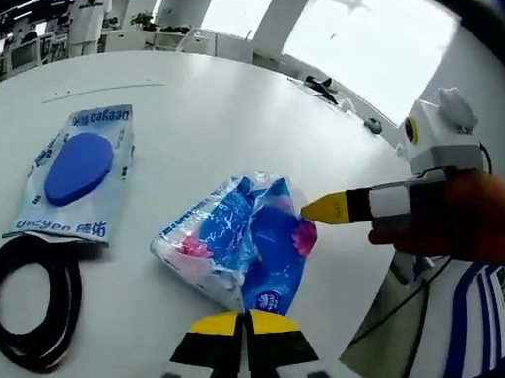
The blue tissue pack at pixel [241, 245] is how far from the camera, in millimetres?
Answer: 139mm
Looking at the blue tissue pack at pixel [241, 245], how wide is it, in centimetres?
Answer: 9.8cm
